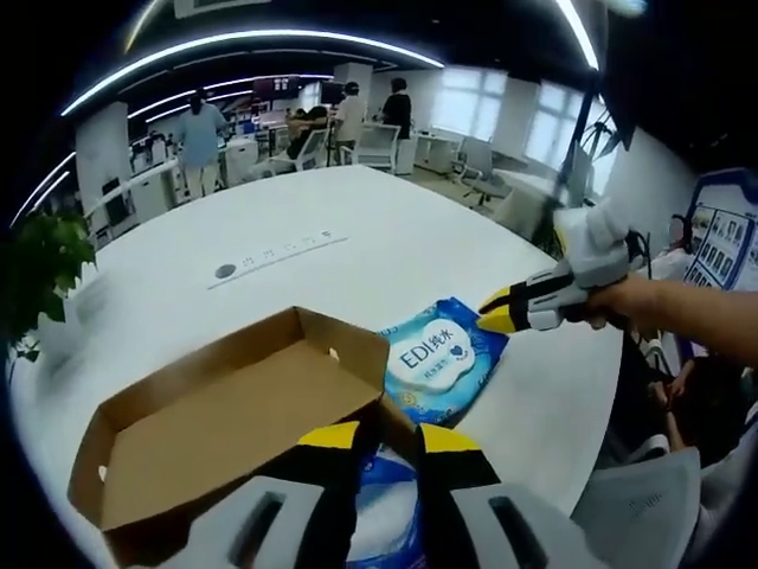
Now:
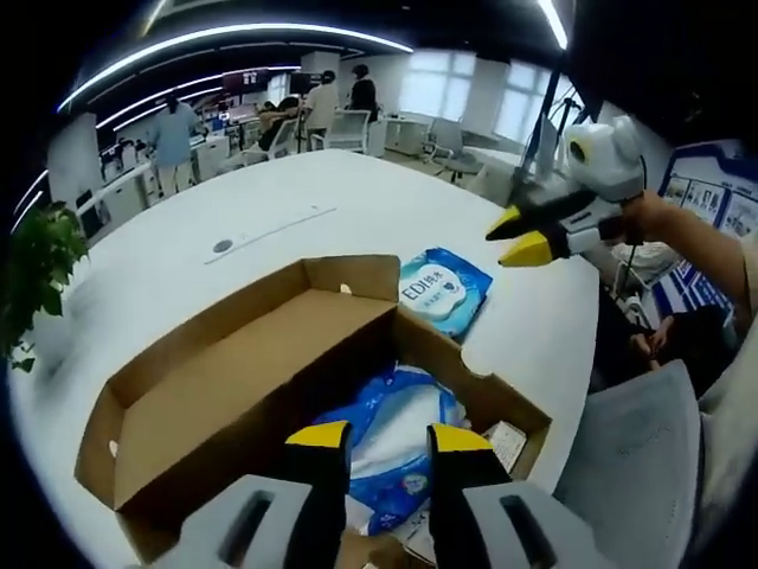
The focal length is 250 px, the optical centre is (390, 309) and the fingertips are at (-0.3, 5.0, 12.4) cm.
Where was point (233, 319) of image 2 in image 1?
[222, 365]
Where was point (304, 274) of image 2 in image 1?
[298, 322]
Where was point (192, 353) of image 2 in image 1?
[182, 393]
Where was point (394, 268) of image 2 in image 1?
[381, 350]
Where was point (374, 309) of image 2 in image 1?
[355, 397]
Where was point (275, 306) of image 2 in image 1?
[266, 355]
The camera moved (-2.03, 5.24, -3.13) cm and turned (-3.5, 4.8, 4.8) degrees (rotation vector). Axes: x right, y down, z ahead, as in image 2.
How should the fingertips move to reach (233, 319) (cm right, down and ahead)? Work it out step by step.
Match in image 1: (222, 365)
Lens distortion: too large to triangulate
Depth by eye ≈ 23.7 cm
Right of the camera ≈ -17.4 cm
Down from the camera ≈ 1.1 cm
From the fingertips = (right, down, depth) − fingertips = (-17.4, 1.1, 23.7) − (-0.3, 5.0, 12.4) = (-17.1, -3.9, 11.3) cm
Between the fingers? no
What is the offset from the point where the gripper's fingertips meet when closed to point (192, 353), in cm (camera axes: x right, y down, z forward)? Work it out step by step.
Match in image 1: (182, 393)
Lens distortion: too large to triangulate
Depth by eye ≈ 20.3 cm
Right of the camera ≈ -21.3 cm
Down from the camera ≈ 4.8 cm
From the fingertips = (right, down, depth) − fingertips = (-21.3, 4.8, 20.3) − (-0.3, 5.0, 12.4) = (-21.0, -0.2, 7.9) cm
Between the fingers? no
